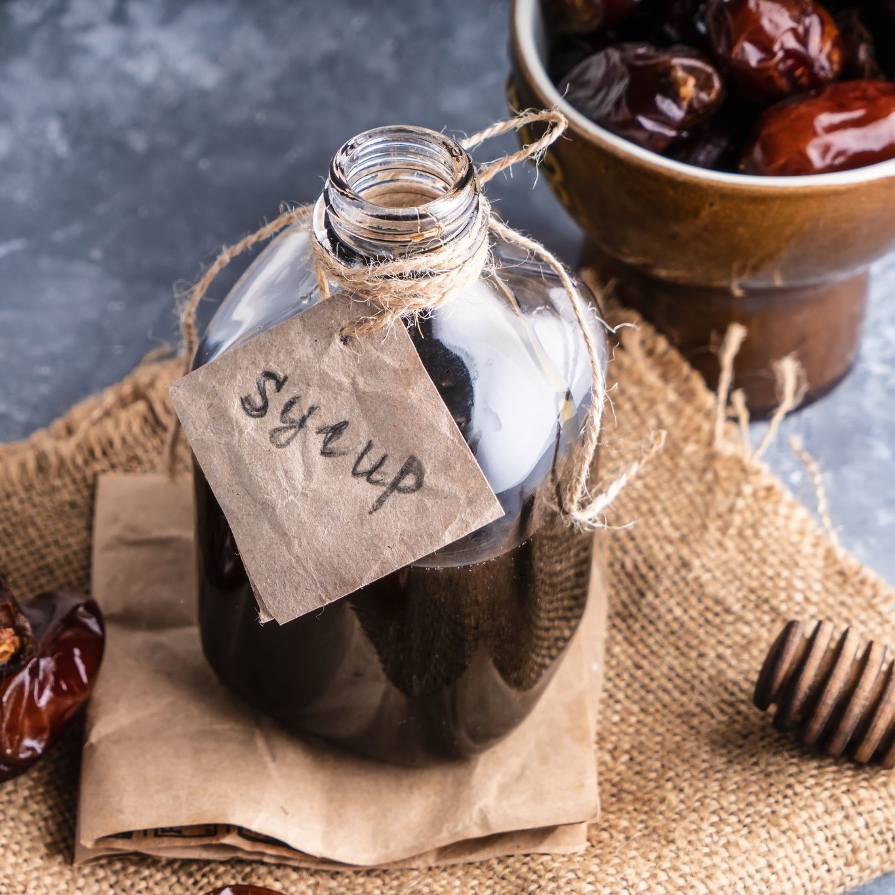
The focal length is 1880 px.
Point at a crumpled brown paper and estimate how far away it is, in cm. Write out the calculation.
Location: (277, 775)
Opposite edges: (101, 678), (585, 829)
Span in pixels = sqrt((585 - 101)^2 + (829 - 678)^2) = 507 px
True span: about 10.0 cm
Depth = focal length * true span / span in pixels = 1880 * 10.0 / 507 = 37.1 cm
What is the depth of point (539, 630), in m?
0.357
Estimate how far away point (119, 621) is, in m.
0.395
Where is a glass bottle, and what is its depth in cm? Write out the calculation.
Location: (517, 431)
Opposite edges: (406, 762), (441, 136)
Span in pixels = sqrt((441 - 406)^2 + (762 - 136)^2) = 627 px
True span: about 11.3 cm
Depth = focal length * true span / span in pixels = 1880 * 11.3 / 627 = 33.9 cm
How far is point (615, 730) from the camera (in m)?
0.393
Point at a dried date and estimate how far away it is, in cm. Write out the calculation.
Location: (645, 92)
Opposite edges: (561, 87), (722, 98)
Span in pixels = sqrt((722 - 561)^2 + (98 - 87)^2) = 161 px
True span: about 3.4 cm
Depth = focal length * true span / span in pixels = 1880 * 3.4 / 161 = 39.7 cm
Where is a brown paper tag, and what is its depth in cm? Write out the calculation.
Location: (328, 457)
Opposite edges: (237, 347), (414, 559)
Span in pixels = sqrt((414 - 237)^2 + (559 - 347)^2) = 276 px
True span: about 4.6 cm
Depth = focal length * true span / span in pixels = 1880 * 4.6 / 276 = 31.3 cm
